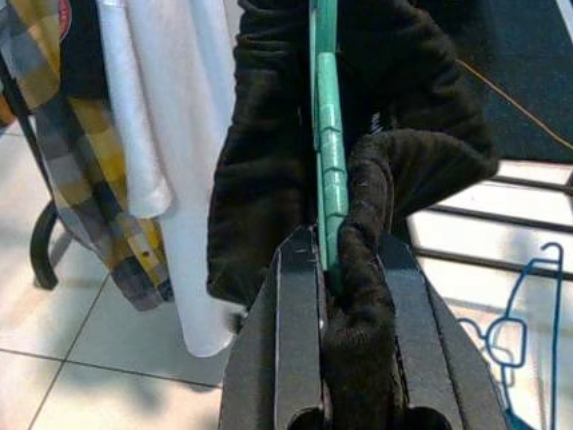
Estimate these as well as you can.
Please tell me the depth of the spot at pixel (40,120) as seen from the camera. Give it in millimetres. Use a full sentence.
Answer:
By my estimate, the spot at pixel (40,120) is 596 millimetres from the camera.
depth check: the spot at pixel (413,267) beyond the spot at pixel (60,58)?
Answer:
No
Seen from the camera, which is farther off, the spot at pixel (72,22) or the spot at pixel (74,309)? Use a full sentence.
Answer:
Of the spot at pixel (72,22) and the spot at pixel (74,309), the more distant from the viewpoint is the spot at pixel (74,309).
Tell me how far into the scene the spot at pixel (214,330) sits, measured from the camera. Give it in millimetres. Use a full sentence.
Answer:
The z-distance from the camera to the spot at pixel (214,330) is 874 millimetres.
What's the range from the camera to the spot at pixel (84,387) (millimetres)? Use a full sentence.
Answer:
The range from the camera to the spot at pixel (84,387) is 971 millimetres.
